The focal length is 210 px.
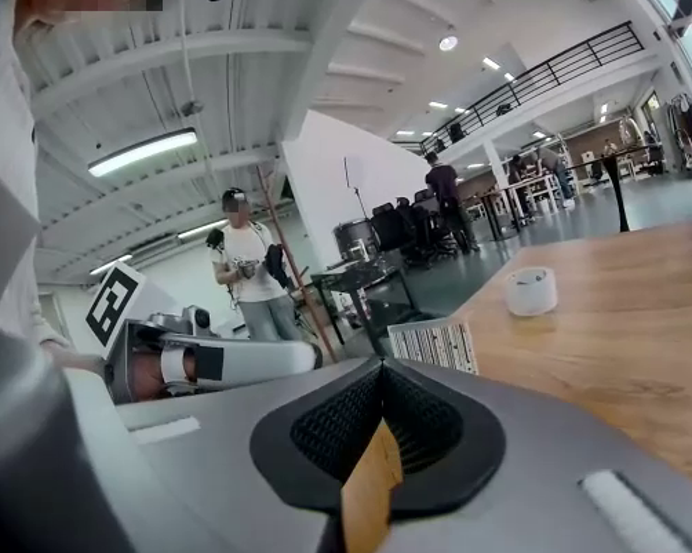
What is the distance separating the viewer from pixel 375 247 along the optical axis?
314.9cm

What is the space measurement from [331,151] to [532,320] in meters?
3.628

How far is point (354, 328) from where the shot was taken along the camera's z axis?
258.3cm

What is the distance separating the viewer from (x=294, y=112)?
195.6 cm

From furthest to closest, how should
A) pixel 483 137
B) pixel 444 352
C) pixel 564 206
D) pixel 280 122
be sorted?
1. pixel 483 137
2. pixel 564 206
3. pixel 280 122
4. pixel 444 352

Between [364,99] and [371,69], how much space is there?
1.181 m

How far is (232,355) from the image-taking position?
11.0cm

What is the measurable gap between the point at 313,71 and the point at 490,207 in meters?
3.013

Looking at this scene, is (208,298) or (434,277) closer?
(434,277)

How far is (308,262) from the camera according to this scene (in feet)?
17.274

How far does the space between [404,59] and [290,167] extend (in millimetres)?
5269

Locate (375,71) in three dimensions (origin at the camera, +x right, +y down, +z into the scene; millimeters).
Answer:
(600, -5756, 4237)

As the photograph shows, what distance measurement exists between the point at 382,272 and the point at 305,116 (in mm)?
2111

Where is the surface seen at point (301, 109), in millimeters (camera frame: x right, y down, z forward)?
(-576, -1849, 1942)

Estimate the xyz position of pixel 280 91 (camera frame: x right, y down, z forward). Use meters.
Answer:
(-0.811, -1.991, 1.792)

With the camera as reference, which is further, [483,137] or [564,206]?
[483,137]

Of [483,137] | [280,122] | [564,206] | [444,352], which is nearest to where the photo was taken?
[444,352]

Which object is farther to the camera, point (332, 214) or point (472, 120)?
point (472, 120)

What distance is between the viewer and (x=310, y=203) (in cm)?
274.7

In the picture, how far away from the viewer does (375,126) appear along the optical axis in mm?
6125

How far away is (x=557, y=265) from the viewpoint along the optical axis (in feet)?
1.304

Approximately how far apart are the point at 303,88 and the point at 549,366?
99.77 inches

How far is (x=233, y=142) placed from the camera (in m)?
2.438
